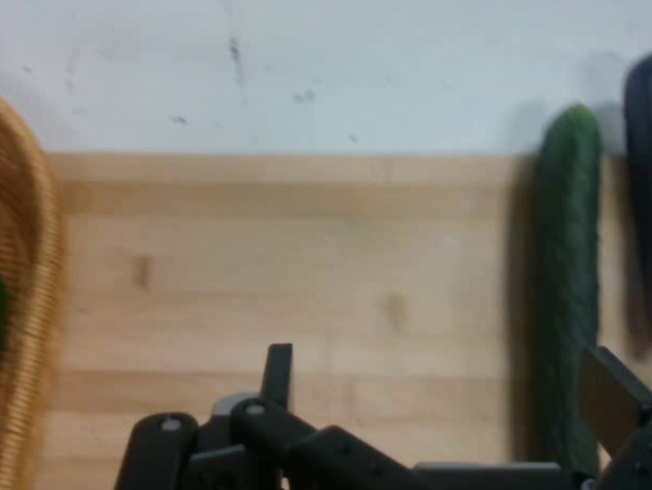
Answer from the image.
In this picture, how far from the camera is the spot at (x=285, y=253), in mm?
374 mm
Report the depth value at the spot at (x=129, y=191). Measure in mm.
389 mm
Which one's further back, the spot at (x=428, y=29) or the spot at (x=535, y=236)?
The spot at (x=428, y=29)
Depth order question: does the spot at (x=415, y=13) come after the spot at (x=366, y=438) going away from the camera? Yes or no?
Yes
the depth at the spot at (x=10, y=434), in mm?
301 mm
Distance between the spot at (x=415, y=13) and the spot at (x=535, y=236) please
Measure in mm.
170 mm
